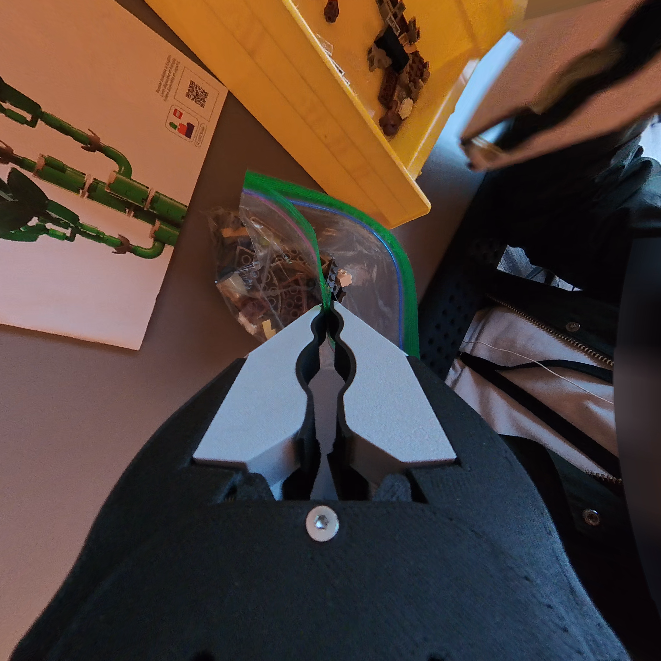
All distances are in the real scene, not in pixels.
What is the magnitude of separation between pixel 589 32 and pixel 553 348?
30.4cm

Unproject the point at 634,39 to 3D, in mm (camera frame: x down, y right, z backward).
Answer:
(-122, 127, -116)

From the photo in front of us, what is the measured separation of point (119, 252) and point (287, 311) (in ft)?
0.38

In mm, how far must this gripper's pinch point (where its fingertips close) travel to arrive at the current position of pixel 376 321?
33

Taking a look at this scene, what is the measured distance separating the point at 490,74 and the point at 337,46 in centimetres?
24.5

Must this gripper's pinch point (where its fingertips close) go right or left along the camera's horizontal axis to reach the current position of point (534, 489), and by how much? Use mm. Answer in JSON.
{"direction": "right", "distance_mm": 44}

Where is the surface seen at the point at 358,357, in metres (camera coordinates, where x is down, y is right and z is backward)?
(0.009, 0.010, -0.096)

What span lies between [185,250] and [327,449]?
0.24 metres

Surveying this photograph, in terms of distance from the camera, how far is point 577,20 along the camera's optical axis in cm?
9.8

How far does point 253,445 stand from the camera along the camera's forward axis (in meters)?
0.07

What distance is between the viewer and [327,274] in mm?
171

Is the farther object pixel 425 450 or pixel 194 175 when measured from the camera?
pixel 194 175

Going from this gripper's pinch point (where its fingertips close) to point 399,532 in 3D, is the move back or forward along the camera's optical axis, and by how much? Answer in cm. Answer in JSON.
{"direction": "back", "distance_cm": 10.4}

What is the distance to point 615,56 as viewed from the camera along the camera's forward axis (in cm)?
11.9

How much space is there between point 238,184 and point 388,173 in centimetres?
11.3

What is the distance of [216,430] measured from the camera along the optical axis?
71 millimetres

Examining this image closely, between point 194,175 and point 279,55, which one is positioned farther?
point 194,175

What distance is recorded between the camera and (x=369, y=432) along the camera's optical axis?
0.231 ft

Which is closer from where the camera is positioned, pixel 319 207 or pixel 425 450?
pixel 425 450

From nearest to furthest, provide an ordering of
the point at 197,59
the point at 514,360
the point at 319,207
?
the point at 319,207 → the point at 197,59 → the point at 514,360

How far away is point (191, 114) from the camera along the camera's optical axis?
19.0 centimetres

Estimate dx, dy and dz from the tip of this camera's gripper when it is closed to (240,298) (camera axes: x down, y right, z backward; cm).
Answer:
(-0.7, -6.0, -3.2)

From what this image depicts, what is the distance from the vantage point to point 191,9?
0.510 feet

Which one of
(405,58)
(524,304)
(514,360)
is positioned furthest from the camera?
(524,304)

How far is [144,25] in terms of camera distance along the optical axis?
0.17m

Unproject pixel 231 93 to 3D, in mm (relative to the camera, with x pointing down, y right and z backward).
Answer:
(-172, -72, -201)

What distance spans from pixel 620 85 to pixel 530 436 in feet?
0.98
